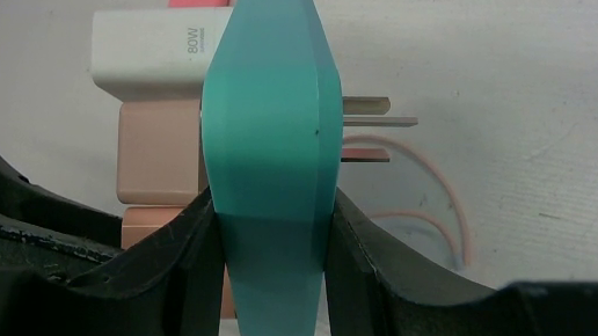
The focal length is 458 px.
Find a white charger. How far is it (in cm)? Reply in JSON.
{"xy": [149, 48], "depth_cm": 17.0}
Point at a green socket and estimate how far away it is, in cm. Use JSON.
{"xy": [270, 123], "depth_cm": 10.1}
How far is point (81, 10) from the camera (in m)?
0.490
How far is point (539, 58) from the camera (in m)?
0.247
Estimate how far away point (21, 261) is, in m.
0.134
